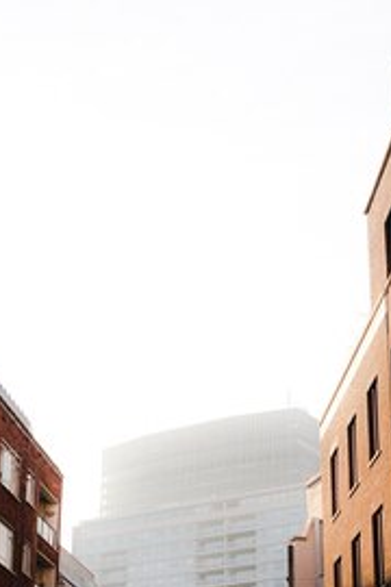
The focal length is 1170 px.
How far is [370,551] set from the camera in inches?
1343

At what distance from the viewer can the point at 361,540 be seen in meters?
35.6

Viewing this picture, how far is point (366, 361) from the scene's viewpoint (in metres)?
35.6

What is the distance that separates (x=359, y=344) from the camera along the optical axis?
120 feet

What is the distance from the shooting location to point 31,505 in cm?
5378

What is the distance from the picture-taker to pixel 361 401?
36.0 metres

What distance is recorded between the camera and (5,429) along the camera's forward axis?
166 feet
